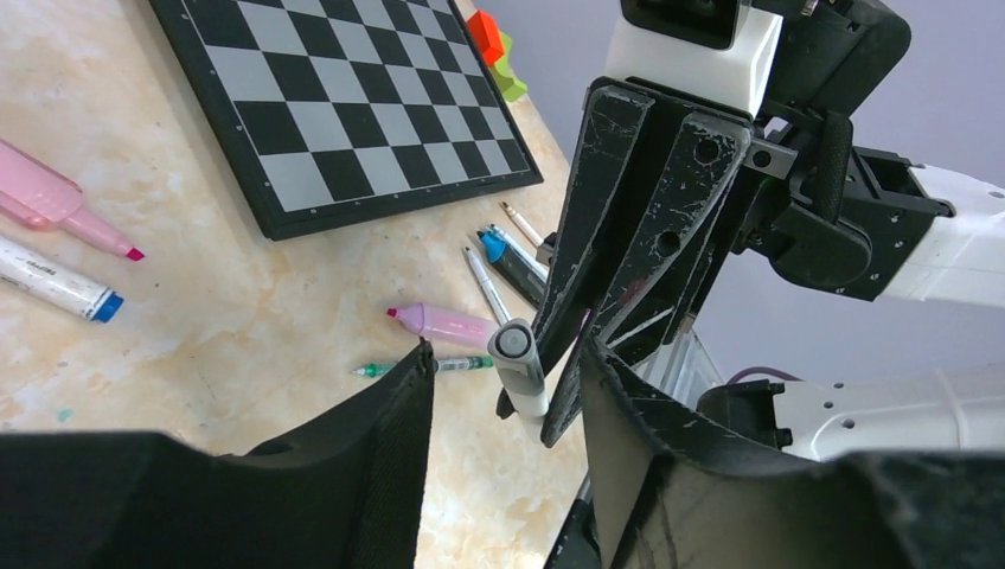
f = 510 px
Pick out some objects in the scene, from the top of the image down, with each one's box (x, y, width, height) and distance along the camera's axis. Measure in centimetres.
black white chessboard: [151, 0, 391, 239], 34.0 cm
orange block: [467, 11, 39, 55], 55.8 cm
green block: [491, 31, 36, 72], 56.5 cm
pink highlighter: [0, 140, 145, 121], 21.4 cm
white pen: [463, 247, 48, 78], 42.6 cm
pink highlighter: [386, 303, 113, 49], 35.5 cm

